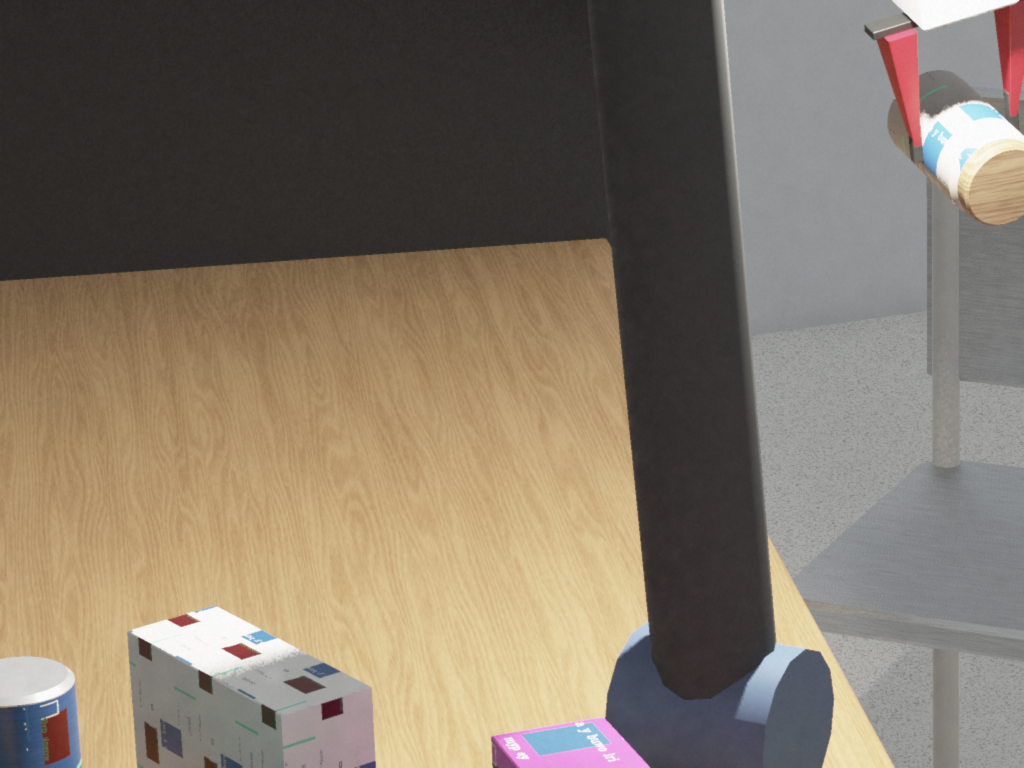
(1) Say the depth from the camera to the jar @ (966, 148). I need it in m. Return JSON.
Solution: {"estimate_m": 2.50}
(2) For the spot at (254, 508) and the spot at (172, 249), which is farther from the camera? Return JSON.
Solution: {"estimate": "spot at (172, 249)"}
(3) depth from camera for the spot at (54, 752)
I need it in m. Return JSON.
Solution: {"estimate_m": 2.39}
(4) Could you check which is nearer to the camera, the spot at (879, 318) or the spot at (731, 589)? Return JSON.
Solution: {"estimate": "spot at (731, 589)"}
